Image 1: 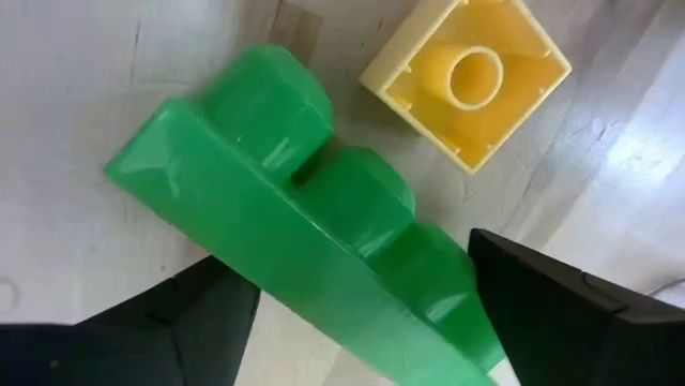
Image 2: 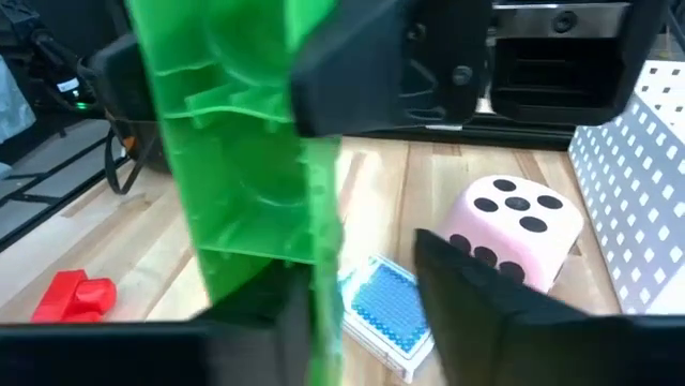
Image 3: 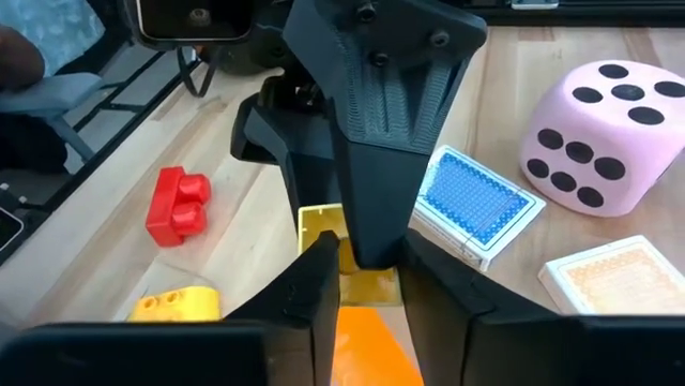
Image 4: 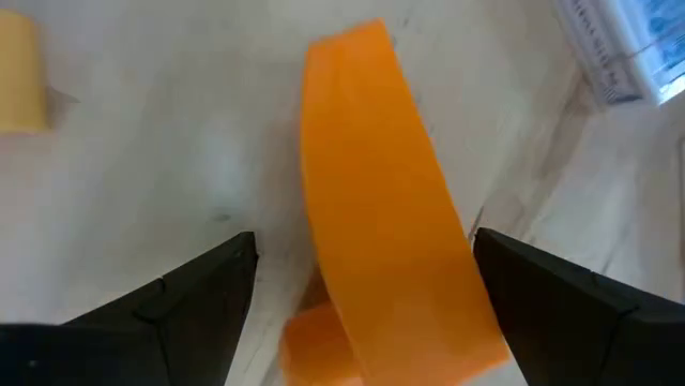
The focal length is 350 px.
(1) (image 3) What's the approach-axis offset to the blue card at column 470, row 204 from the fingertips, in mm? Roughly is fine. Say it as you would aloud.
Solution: one hundred thirty-six millimetres
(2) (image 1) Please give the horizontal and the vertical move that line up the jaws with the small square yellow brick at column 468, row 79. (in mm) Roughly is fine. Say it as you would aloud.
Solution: right seventeen millimetres and up fifty-two millimetres
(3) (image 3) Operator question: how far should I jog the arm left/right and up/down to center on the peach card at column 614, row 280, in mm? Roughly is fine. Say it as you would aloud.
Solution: right one hundred fifty millimetres and down sixty-four millimetres
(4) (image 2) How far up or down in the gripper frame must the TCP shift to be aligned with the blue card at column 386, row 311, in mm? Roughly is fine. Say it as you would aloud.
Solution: down one hundred eleven millimetres
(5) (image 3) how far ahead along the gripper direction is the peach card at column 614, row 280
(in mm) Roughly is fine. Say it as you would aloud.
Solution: seventy-six millimetres
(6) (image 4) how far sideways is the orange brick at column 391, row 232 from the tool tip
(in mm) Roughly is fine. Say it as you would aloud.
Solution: right two millimetres
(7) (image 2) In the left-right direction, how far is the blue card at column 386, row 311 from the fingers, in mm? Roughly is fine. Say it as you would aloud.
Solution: right twenty-three millimetres
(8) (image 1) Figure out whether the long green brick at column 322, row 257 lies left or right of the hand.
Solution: left
